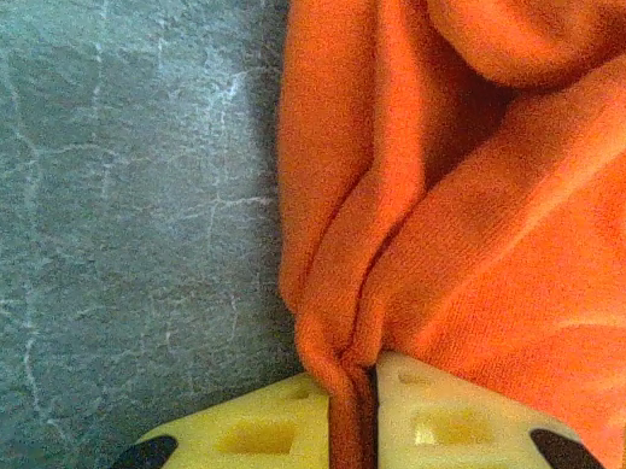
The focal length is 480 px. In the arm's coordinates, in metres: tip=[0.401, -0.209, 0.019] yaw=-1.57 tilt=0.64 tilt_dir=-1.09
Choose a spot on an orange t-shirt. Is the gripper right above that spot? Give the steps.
Orange t-shirt: at (509, 154)
Spot straight below the gripper: (352, 379)
Error right in the image ≈ 0.023 m
Error up in the image ≈ 0.043 m
Image right, in the arm's axes = (cos(yaw), sin(yaw)) = (cos(-1.57), sin(-1.57)) = (0.001, -1.000)
Image up, in the arm's axes = (-sin(yaw), cos(yaw)) = (1.000, 0.001)
Move = error right × image right + error up × image up = 0.023 × (0.001, -1.000) + 0.043 × (1.000, 0.001) = (0.043, -0.023) m
Goal = tip + move = (0.401, -0.209) + (0.043, -0.023) = (0.444, -0.232) m
Length of the move = √(0.043² + (-0.023)²) = 0.049 m
Lined up (within 0.02 m)? 0.049 ≥ 0.02, so no
